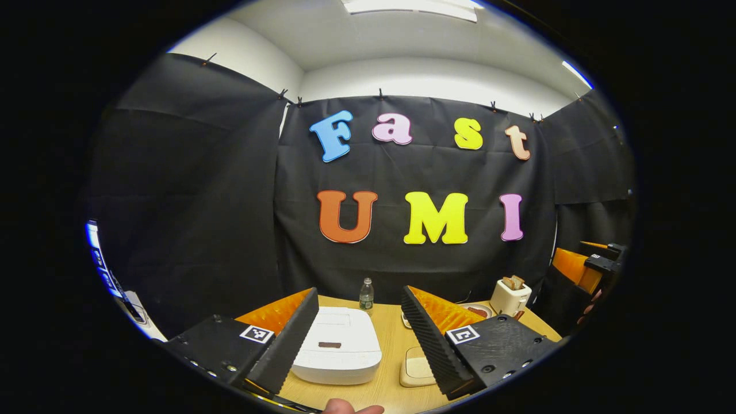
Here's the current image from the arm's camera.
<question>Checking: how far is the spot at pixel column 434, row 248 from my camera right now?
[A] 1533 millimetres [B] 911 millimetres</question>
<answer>[B]</answer>
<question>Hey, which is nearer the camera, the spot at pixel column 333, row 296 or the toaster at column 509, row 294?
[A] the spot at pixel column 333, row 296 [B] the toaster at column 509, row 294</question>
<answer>[B]</answer>
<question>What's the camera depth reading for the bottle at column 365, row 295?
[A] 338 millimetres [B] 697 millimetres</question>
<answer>[B]</answer>
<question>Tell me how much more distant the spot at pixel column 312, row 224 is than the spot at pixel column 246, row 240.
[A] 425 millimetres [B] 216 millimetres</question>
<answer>[B]</answer>
